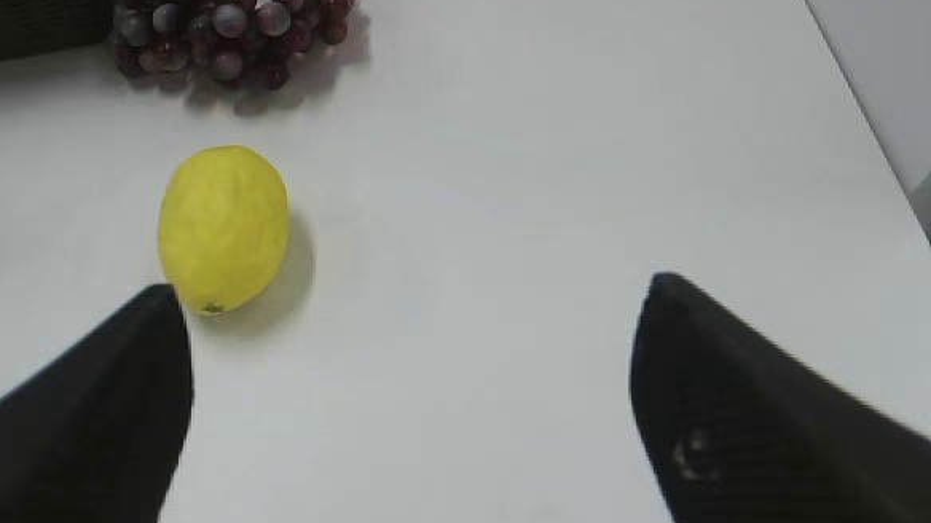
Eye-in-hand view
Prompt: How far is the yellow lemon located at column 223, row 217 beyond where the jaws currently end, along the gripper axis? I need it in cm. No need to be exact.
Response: roughly 20 centimetres

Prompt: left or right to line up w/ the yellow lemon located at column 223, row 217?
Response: left

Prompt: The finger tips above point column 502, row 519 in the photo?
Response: yes

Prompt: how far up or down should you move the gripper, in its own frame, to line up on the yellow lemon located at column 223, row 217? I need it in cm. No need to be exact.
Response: 8 centimetres down

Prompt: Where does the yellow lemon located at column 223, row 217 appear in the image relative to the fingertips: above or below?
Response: above

